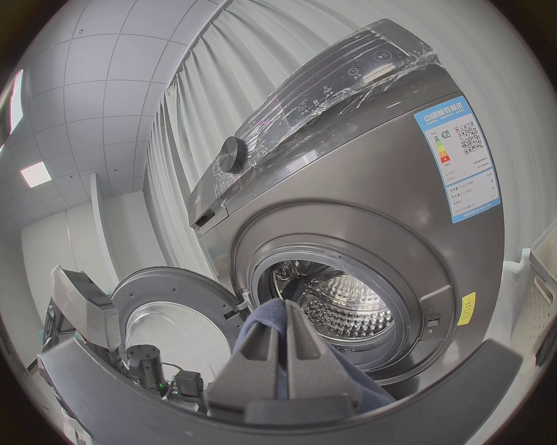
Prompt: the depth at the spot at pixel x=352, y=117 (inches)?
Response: The z-distance from the camera to the spot at pixel x=352, y=117 is 4.9 in.

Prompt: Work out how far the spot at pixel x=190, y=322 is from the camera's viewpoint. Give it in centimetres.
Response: Relative to the camera, the spot at pixel x=190, y=322 sits at a depth of 29.8 cm.

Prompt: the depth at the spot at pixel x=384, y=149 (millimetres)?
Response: Measured from the camera, the spot at pixel x=384, y=149 is 118 mm away.

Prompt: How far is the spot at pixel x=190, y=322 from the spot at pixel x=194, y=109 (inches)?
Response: As the crow flies, the spot at pixel x=190, y=322 to the spot at pixel x=194, y=109 is 61.7 in.

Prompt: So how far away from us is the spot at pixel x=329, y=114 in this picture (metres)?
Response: Looking through the camera, the spot at pixel x=329, y=114 is about 0.132 m away.

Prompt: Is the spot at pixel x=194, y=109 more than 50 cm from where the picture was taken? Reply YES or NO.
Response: YES

